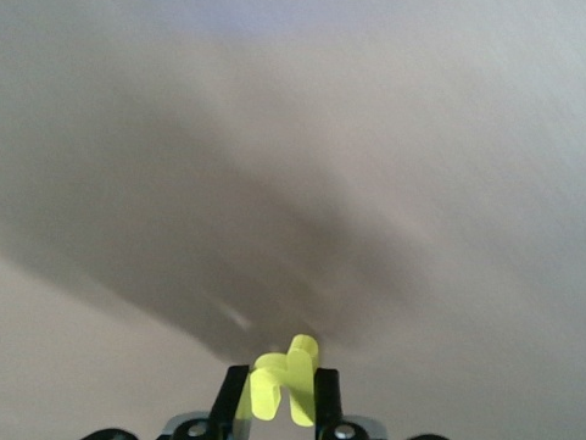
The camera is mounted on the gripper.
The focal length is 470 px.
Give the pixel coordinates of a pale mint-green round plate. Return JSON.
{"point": null}

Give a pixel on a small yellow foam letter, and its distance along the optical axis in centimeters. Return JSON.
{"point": [284, 379], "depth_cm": 15.3}

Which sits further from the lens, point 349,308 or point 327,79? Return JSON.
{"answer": "point 349,308"}

